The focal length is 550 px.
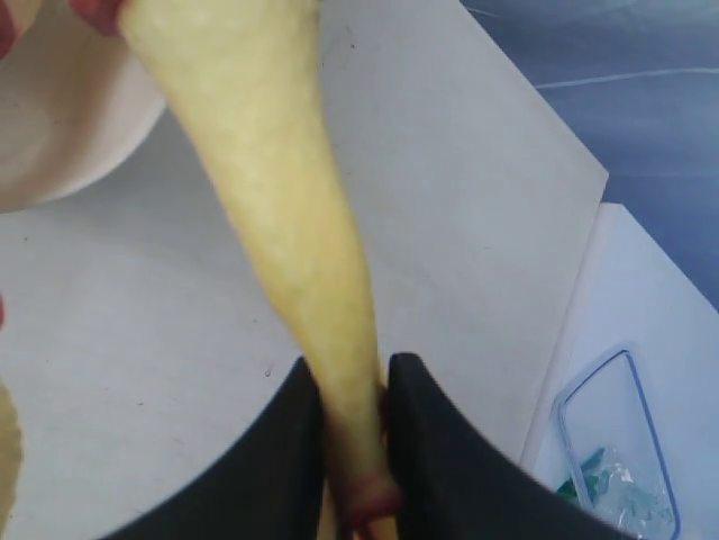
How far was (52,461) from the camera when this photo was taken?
0.285 metres

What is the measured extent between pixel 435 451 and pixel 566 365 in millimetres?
542

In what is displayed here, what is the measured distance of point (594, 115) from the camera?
2.321ft

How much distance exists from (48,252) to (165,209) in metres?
0.061

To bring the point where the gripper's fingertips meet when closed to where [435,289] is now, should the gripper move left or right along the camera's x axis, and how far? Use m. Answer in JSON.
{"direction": "right", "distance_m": 0.063}

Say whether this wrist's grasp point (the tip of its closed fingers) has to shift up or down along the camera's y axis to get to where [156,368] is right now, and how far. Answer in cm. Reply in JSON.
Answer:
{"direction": "down", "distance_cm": 3.7}

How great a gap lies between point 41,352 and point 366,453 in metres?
0.241

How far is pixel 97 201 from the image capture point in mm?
287

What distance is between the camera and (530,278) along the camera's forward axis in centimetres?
52.6

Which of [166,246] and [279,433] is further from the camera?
[166,246]

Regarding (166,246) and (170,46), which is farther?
(166,246)

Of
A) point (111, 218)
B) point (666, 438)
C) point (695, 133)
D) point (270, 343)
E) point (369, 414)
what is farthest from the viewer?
point (666, 438)

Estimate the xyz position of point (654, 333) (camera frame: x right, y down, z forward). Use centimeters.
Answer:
(36.3, 10.7, 68.4)

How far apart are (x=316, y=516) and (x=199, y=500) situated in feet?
0.104

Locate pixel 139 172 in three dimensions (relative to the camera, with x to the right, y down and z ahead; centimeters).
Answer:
(-11.7, -4.0, 29.9)

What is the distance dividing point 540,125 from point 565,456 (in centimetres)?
34.2

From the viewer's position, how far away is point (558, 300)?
559mm

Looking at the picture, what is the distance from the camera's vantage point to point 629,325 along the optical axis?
64.5cm

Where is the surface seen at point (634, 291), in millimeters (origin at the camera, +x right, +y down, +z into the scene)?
(318, 53, 644)

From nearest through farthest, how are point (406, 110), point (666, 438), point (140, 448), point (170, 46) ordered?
1. point (170, 46)
2. point (140, 448)
3. point (406, 110)
4. point (666, 438)

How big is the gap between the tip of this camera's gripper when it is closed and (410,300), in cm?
31.4

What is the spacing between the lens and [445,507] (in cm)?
6.4

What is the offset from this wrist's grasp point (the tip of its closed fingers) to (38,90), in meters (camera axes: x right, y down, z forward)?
(-0.142, -0.101, 0.129)

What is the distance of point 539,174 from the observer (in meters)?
0.519

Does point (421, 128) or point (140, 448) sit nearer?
point (140, 448)

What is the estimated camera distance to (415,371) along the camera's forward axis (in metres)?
0.105

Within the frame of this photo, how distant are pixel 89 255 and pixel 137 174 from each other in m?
0.049
